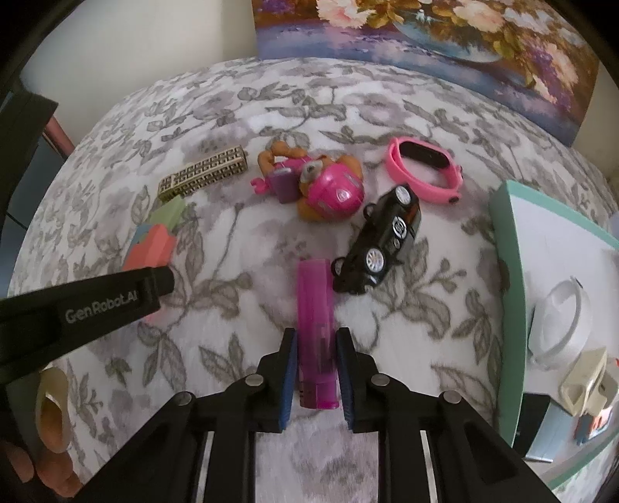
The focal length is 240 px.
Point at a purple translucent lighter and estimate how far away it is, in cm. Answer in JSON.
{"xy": [314, 280], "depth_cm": 12.5}
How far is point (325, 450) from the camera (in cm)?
10.3
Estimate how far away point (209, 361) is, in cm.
12.5
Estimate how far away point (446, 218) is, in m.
0.146
